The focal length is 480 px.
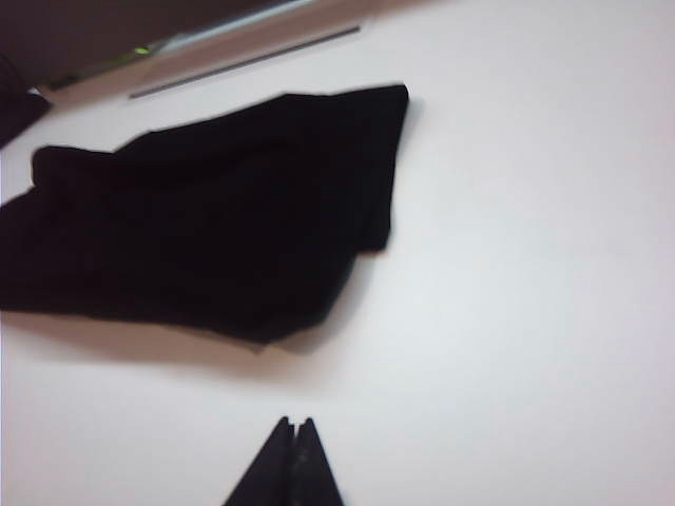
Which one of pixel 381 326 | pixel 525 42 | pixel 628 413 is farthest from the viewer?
pixel 525 42

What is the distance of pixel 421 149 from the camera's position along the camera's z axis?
0.359m

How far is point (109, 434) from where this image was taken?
29.4cm

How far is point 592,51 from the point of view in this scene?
1.173 feet

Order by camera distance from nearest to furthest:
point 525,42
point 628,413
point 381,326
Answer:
point 628,413, point 381,326, point 525,42

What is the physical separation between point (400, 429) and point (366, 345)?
0.170 feet

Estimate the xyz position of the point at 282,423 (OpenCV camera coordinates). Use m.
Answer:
(-0.032, 0.088, 0.247)

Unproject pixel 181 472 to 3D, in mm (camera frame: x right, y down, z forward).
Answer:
(-86, 118, 257)

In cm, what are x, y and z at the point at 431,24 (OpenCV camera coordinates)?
(8.9, -22.9, 48.6)

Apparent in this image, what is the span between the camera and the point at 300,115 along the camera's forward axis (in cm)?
40.7

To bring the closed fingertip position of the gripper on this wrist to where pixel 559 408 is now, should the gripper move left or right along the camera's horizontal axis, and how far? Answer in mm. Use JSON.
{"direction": "right", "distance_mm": 101}

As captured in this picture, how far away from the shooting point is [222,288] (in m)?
0.309

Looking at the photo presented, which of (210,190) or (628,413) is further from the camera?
(210,190)

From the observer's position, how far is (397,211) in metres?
0.324

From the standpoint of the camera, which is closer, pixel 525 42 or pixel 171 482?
pixel 171 482

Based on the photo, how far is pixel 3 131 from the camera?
80.6cm

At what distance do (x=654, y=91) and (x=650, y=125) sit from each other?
0.036m

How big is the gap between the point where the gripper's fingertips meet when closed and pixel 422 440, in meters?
0.139

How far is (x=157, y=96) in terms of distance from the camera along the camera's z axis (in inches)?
26.01

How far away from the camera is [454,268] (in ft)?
0.901

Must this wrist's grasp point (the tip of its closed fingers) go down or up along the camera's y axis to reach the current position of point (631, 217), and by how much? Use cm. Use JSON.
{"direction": "up", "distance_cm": 5.5}

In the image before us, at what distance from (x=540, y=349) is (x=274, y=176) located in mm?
237

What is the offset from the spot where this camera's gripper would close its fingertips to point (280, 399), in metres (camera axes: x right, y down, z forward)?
(-0.026, 0.044, 0.167)

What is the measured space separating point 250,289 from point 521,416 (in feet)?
0.554

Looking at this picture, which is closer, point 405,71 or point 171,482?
point 171,482

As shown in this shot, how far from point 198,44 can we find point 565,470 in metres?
0.747

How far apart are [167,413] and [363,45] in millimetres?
409
